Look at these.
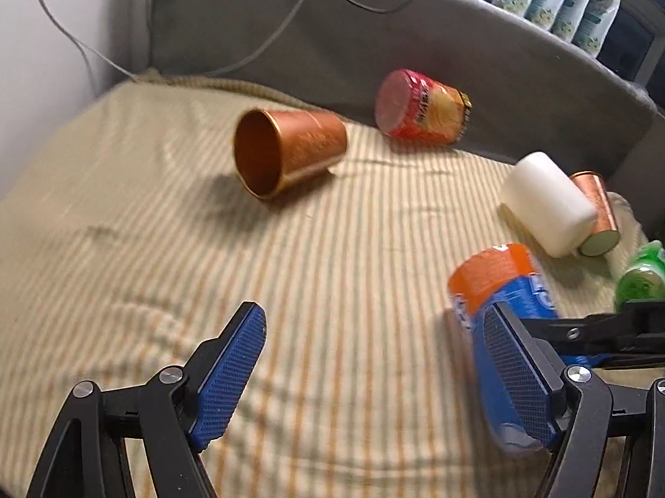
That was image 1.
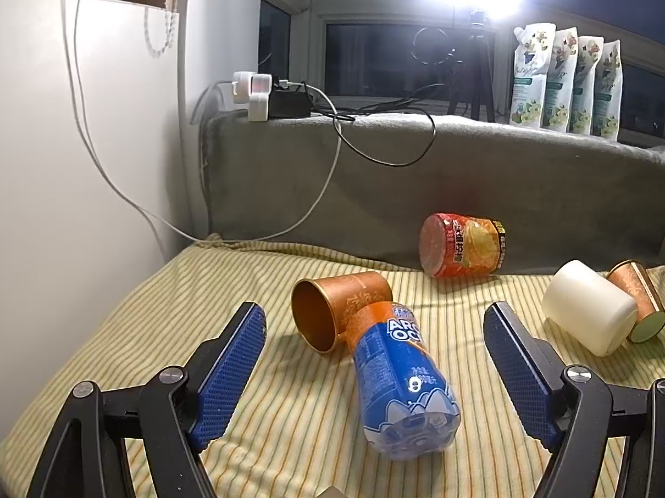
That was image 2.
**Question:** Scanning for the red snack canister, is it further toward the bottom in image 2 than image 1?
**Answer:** yes

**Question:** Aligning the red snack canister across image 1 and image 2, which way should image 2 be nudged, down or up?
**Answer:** up

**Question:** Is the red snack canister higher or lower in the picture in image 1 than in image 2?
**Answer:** higher

